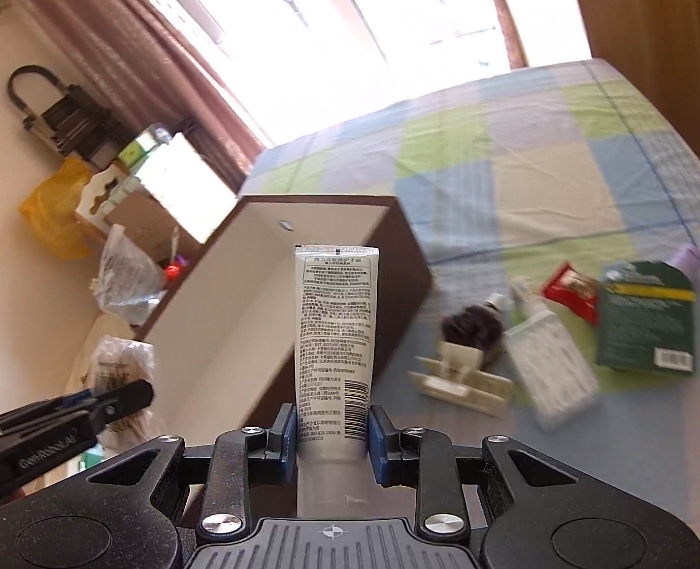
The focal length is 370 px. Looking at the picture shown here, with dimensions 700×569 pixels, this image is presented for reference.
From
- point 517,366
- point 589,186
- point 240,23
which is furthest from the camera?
point 240,23

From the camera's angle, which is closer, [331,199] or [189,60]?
[331,199]

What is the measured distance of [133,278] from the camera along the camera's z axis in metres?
1.19

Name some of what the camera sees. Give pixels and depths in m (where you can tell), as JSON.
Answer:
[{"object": "cream hair clip", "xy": [461, 383], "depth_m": 0.278}, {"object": "red packet", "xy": [570, 287], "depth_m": 0.298}, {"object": "green packet", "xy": [648, 317], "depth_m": 0.236}, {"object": "dark scrunchie", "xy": [473, 327], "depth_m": 0.307}, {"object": "clear swab case", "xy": [552, 373]}, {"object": "box", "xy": [405, 277], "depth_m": 0.362}]

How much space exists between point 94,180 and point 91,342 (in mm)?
739

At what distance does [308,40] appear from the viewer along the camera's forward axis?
164.0 centimetres

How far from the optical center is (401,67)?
5.472ft

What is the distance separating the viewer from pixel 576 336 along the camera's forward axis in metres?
0.29

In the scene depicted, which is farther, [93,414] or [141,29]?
[141,29]

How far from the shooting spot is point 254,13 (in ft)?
5.03

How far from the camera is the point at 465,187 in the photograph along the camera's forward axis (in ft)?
1.56

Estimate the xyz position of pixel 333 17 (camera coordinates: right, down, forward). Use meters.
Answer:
(-0.062, -1.295, 1.496)

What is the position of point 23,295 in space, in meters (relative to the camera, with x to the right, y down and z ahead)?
(-1.447, 0.005, 1.223)

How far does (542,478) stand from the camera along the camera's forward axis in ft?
0.23

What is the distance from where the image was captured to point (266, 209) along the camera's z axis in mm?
482

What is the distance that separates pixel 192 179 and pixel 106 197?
0.43 m

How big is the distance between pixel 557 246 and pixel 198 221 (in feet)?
4.26

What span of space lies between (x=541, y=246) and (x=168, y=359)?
18.20 inches
